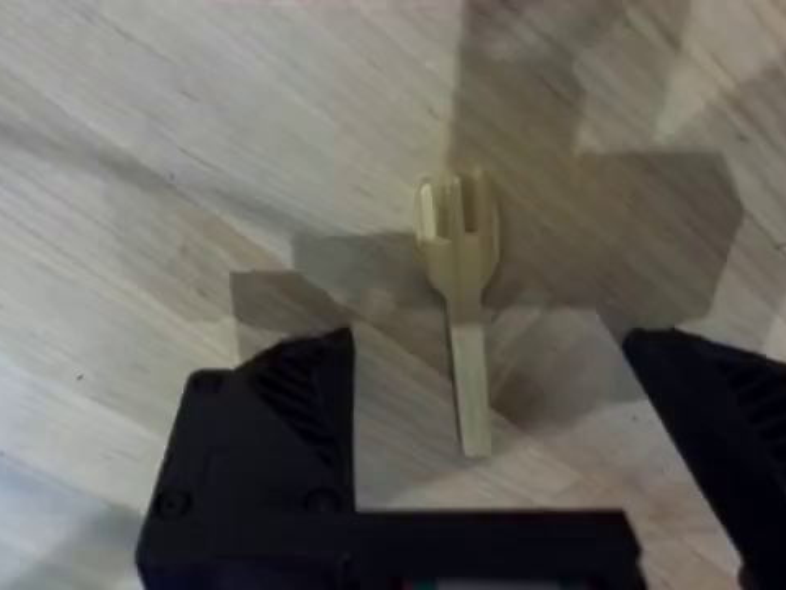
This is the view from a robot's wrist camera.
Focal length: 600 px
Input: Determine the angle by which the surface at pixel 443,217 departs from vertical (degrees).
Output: 85
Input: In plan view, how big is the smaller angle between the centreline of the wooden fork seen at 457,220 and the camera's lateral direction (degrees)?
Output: 86
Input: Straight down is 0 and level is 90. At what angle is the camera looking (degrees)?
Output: 31
